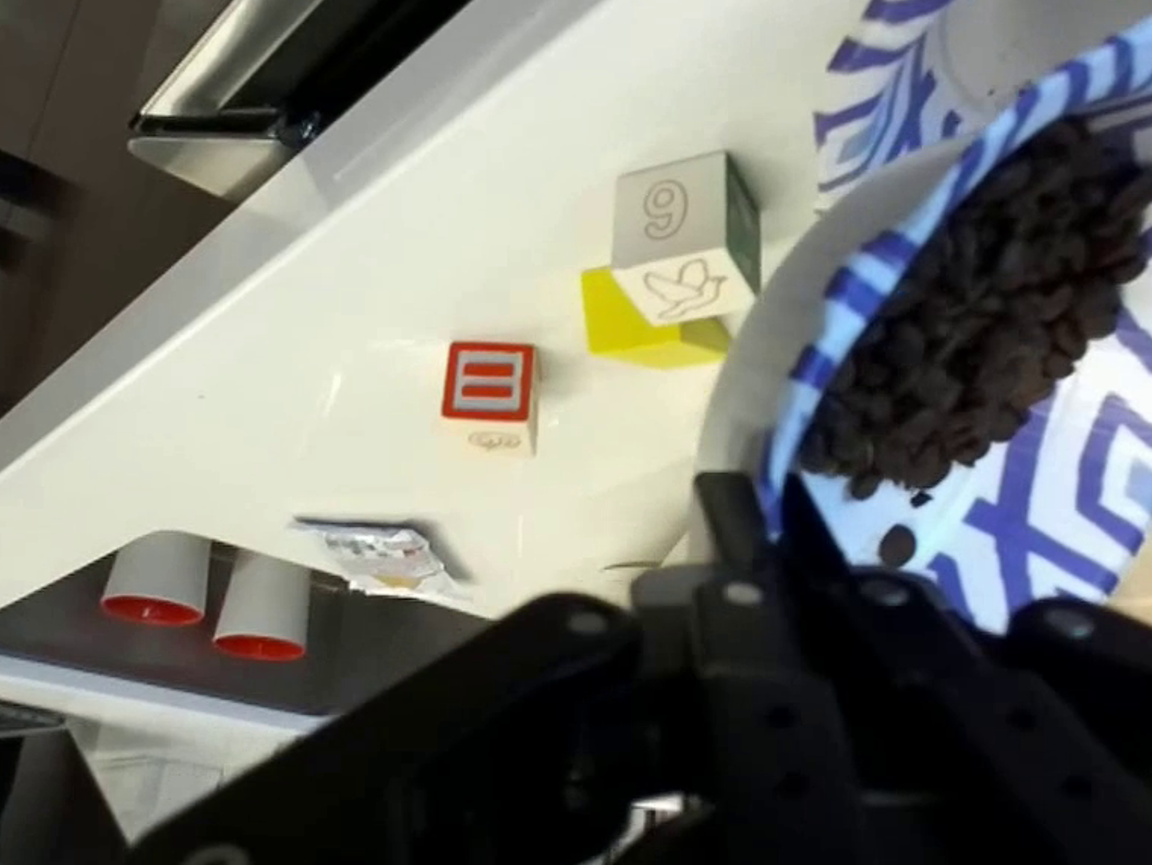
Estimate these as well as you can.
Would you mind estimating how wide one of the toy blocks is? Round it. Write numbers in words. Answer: Four centimetres
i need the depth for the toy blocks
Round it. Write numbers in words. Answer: Twenty-seven centimetres
